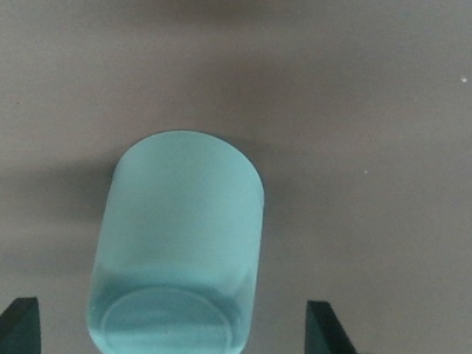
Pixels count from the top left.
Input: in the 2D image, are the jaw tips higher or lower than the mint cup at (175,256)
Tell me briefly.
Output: In the 2D image, the jaw tips appear lower than the mint cup at (175,256).
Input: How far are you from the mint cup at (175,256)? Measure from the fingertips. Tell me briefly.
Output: Roughly 1.1 inches.
